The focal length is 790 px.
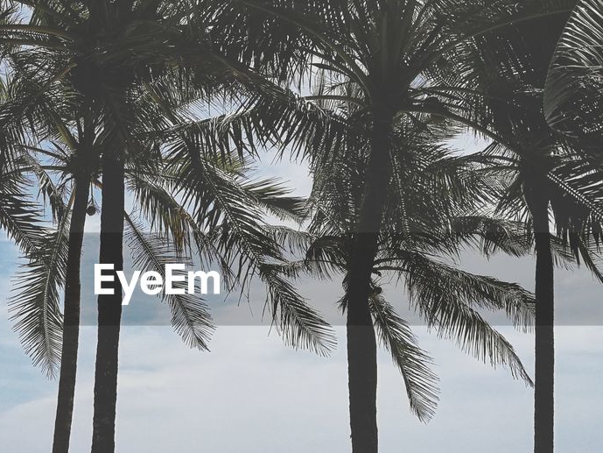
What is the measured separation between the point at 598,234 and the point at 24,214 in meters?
6.88

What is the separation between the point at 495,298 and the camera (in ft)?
39.5

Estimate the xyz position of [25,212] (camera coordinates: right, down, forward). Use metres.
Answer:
(-3.58, -0.19, 10.06)

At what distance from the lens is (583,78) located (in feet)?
18.0

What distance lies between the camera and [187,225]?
34.7ft

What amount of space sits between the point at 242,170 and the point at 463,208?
3.12 meters

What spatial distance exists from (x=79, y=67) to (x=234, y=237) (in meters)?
2.36

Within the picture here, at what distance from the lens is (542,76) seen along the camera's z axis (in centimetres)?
783

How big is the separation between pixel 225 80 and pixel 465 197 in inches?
157

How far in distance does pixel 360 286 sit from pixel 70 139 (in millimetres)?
4224

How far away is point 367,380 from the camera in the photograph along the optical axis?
734 cm

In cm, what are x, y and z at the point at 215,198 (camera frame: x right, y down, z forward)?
(-87, -28, 797)

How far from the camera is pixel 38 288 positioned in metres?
11.1

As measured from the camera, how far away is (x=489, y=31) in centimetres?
742

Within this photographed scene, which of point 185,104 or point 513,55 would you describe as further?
point 185,104

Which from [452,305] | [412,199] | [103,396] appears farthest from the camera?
[452,305]

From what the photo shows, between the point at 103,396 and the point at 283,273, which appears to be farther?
the point at 283,273

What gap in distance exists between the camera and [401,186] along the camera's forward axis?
931 centimetres

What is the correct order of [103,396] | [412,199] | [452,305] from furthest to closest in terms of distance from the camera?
1. [452,305]
2. [412,199]
3. [103,396]

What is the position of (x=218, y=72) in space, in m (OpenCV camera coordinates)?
(-0.79, -1.44, 7.52)

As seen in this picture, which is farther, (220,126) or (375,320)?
(375,320)

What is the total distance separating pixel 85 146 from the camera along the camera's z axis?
8.02 meters

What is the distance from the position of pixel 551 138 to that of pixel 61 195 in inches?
266
